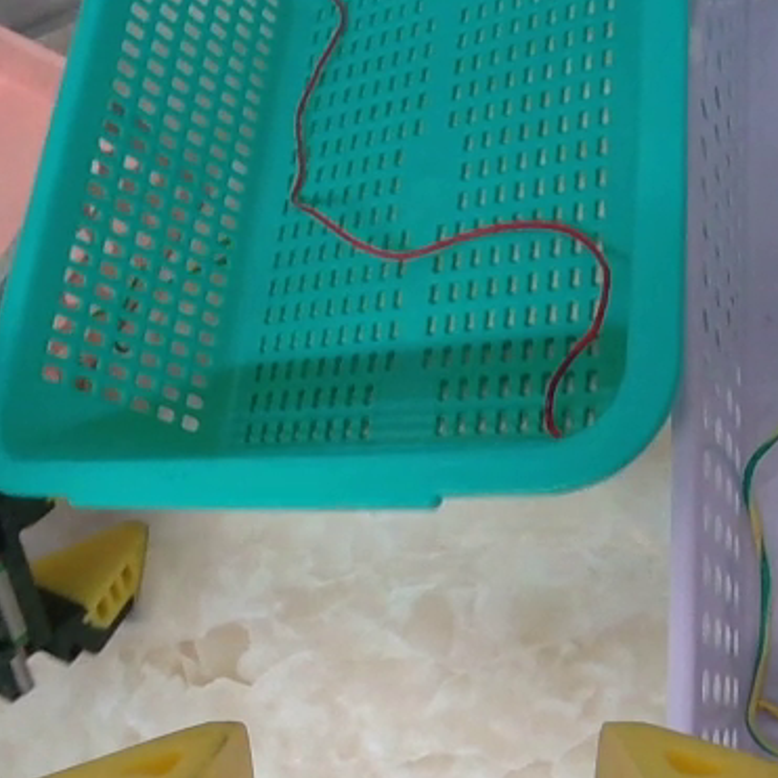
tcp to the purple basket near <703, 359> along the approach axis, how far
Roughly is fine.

approx. 15 cm

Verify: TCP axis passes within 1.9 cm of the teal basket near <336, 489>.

no

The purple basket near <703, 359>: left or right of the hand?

right

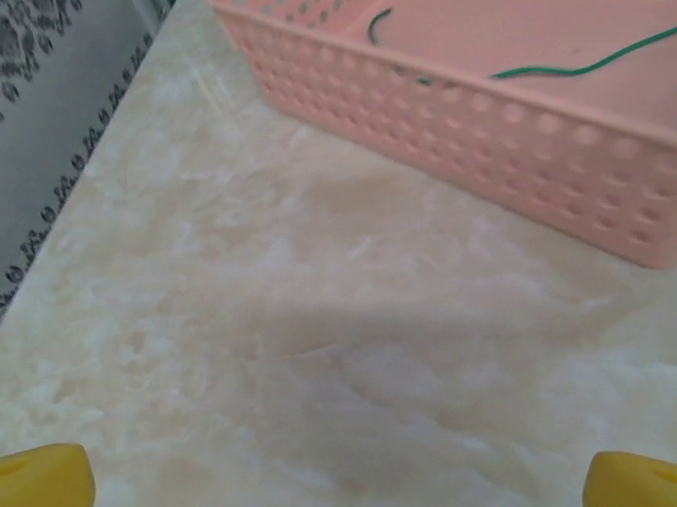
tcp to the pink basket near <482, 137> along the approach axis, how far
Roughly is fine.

approx. 16 cm

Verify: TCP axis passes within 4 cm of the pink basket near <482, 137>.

no

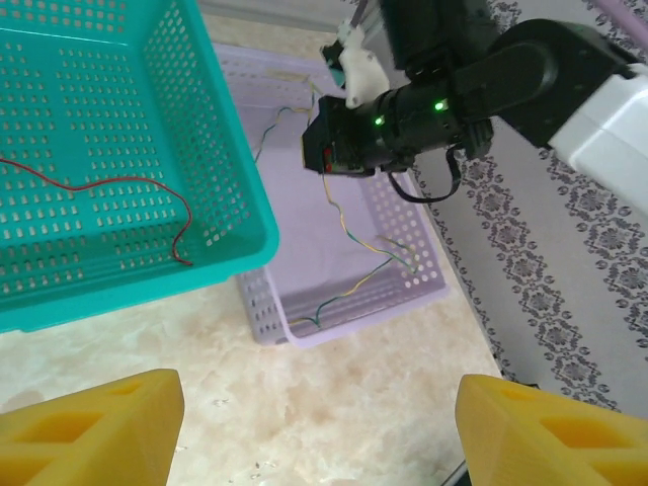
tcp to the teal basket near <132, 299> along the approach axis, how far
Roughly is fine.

approx. 16 cm

